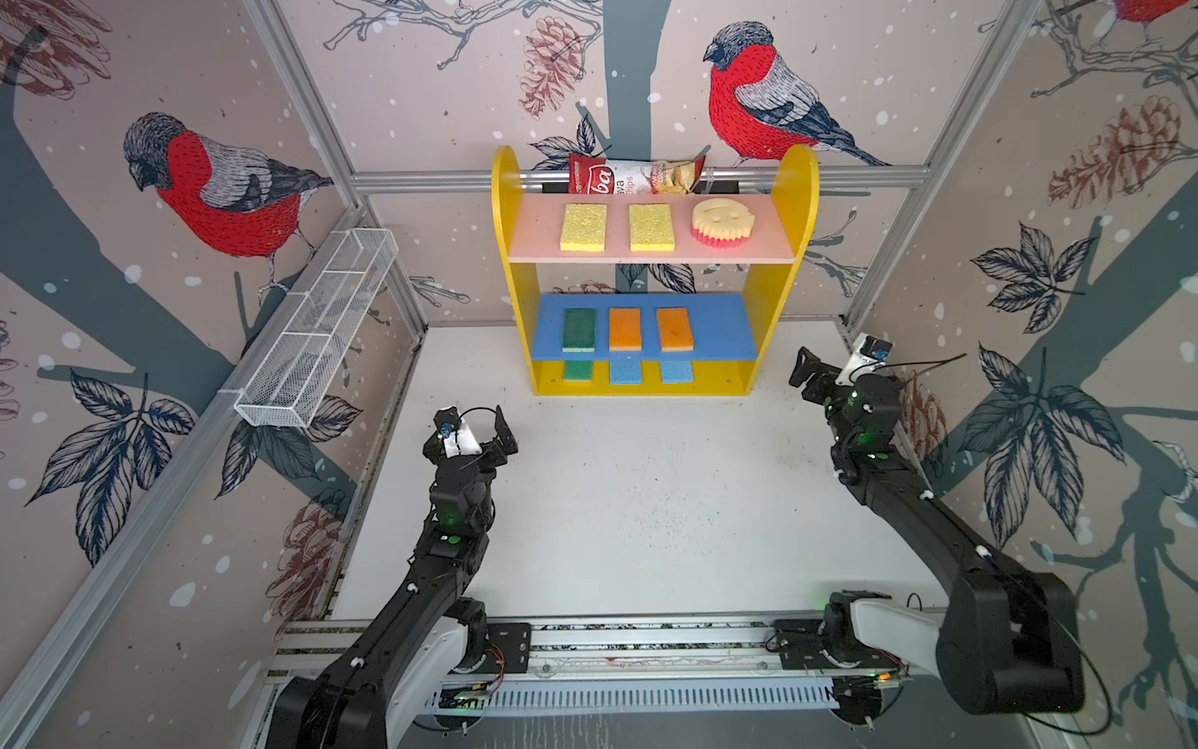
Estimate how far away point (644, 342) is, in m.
0.992
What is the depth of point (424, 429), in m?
1.033
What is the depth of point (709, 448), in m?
0.995
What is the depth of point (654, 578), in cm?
81.9
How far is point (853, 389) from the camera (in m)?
0.645
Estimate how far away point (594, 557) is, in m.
0.839
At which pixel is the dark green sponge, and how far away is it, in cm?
(578, 324), 100.5 cm
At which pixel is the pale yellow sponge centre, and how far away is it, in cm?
(625, 323), 101.5 cm
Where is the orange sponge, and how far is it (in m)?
(676, 332), 0.998 m
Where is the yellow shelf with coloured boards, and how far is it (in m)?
(617, 314), 1.025 m
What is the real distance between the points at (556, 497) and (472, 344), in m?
0.515
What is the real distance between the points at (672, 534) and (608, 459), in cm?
20.1
